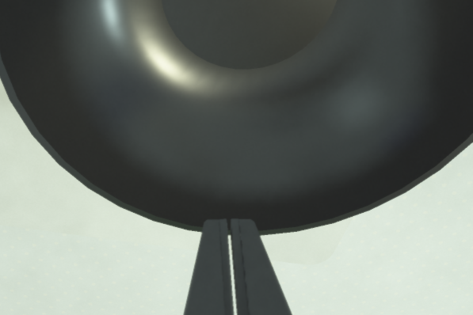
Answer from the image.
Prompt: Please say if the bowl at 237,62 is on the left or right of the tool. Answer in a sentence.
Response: The bowl lies to the gripper's right.

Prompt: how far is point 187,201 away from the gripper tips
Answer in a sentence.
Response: Measured at the fingertips, my distance to point 187,201 is 4.4 in.

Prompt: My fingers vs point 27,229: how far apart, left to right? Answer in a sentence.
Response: Taken left-right from the claw, point 27,229 is located 4.0 in left.

